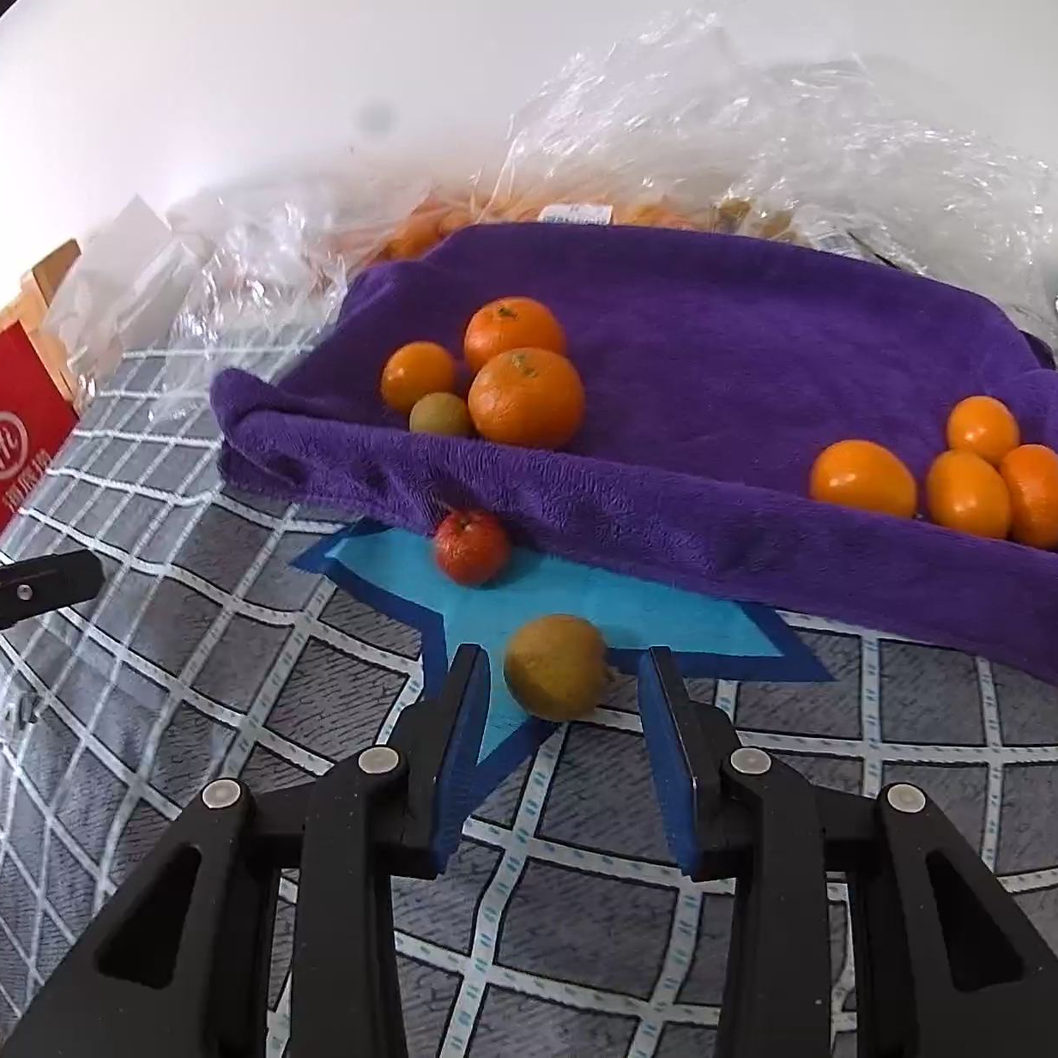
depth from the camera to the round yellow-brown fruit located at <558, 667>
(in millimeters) 123 millimeters
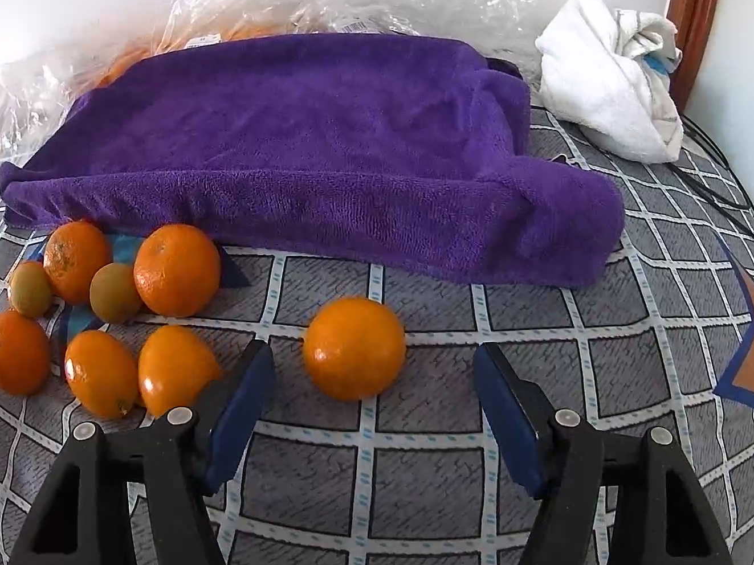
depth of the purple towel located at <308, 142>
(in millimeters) 205 millimeters
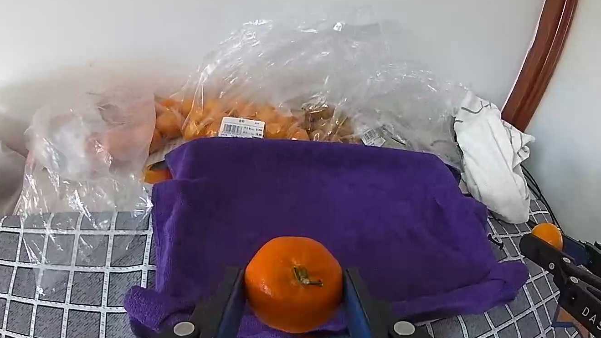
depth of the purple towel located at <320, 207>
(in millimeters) 307 millimeters
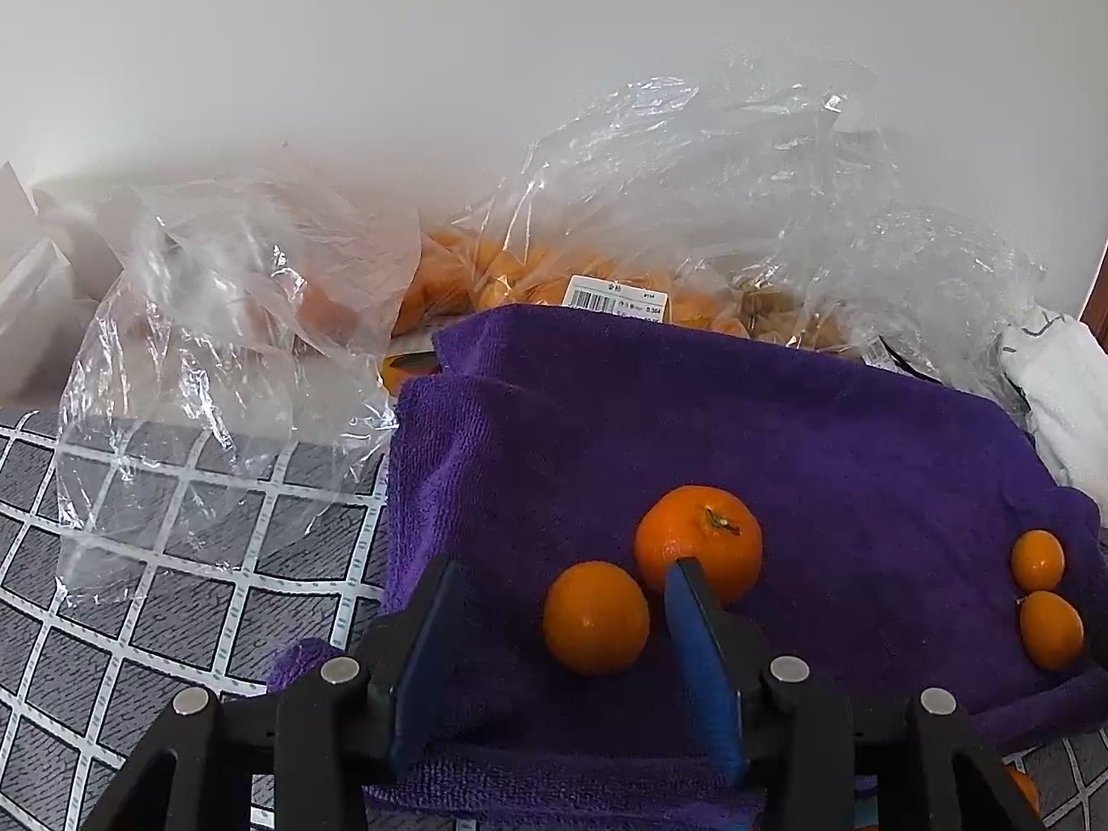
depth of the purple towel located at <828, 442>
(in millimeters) 256 millimeters
